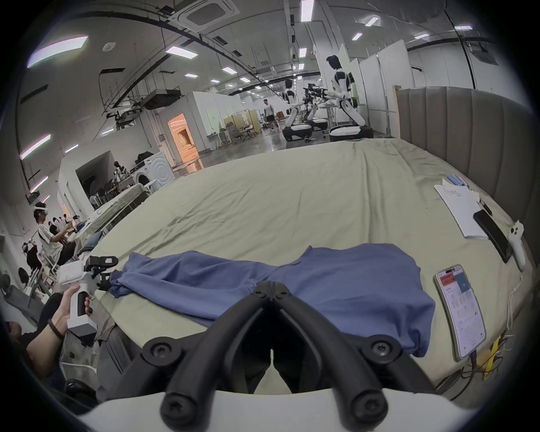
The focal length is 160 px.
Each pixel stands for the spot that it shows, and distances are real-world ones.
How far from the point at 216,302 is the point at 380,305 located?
0.779 ft

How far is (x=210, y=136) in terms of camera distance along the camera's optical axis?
653.9 cm

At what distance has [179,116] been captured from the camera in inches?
233.42

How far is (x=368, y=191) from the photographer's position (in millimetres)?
377

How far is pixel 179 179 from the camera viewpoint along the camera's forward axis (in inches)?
47.21

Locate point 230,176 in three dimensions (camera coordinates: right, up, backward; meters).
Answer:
(-0.203, 0.207, -0.793)

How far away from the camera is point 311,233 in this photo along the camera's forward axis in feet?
1.035

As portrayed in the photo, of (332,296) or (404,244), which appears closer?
(332,296)

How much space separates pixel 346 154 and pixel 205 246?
2.279ft

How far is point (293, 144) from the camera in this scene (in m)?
3.421

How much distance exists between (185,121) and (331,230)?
27.200 feet

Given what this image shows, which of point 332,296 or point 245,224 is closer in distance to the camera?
point 332,296

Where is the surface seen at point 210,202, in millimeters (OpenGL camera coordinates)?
(-223, 53, -573)

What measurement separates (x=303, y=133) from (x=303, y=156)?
3190 millimetres

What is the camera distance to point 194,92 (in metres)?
5.243

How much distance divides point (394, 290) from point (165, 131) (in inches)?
362.40

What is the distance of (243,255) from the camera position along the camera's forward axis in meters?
0.311

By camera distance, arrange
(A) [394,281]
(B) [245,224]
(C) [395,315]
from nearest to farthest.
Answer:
(C) [395,315] → (A) [394,281] → (B) [245,224]

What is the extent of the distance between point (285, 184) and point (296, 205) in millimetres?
147

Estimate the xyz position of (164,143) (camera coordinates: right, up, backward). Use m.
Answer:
(-5.222, 3.622, -6.295)

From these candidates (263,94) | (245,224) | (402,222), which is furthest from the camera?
(263,94)

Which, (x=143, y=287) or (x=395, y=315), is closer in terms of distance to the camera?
(x=395, y=315)

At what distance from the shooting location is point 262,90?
6.324 meters
